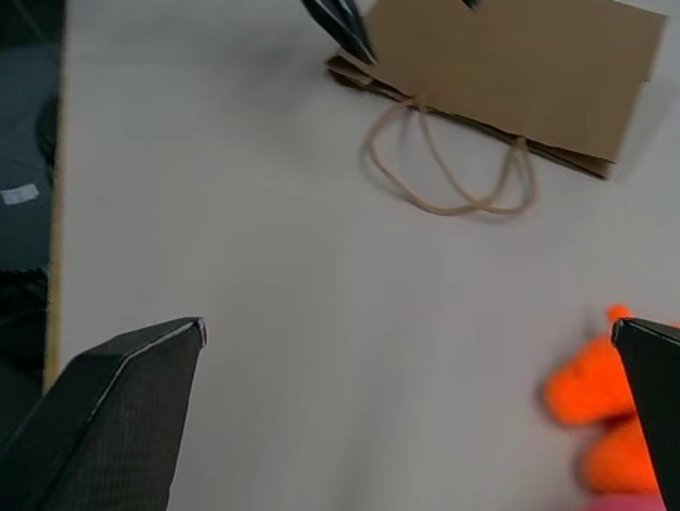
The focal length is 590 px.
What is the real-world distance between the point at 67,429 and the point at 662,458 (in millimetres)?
80

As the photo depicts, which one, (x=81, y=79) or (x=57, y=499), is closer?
(x=57, y=499)

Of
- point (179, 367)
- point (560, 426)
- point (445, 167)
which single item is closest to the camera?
point (179, 367)

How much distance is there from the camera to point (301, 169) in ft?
1.184

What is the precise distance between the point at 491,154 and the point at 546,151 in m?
0.037

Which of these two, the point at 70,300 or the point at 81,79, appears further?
the point at 81,79

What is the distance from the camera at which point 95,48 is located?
43.4cm

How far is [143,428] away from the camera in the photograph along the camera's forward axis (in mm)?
74

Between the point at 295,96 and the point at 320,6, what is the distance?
4.34 inches

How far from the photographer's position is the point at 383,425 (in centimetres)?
26.1

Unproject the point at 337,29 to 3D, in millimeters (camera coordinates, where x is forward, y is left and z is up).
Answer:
(304, 1, 115)

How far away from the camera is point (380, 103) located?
1.318ft

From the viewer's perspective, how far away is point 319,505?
0.238m

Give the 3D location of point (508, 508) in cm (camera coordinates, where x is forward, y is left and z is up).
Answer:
(23.9, -7.0, -10.6)

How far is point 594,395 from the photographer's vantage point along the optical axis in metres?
0.240

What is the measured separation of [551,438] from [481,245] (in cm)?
11.6

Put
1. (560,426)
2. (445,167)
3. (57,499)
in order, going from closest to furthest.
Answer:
(57,499) < (560,426) < (445,167)

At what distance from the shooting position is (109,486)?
0.066m

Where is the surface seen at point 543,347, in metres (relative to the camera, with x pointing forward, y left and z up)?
(0.289, -0.102, -0.046)

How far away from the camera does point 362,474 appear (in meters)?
0.247

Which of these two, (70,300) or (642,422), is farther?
(70,300)

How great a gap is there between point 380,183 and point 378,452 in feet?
0.547

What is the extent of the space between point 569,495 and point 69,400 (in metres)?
0.232
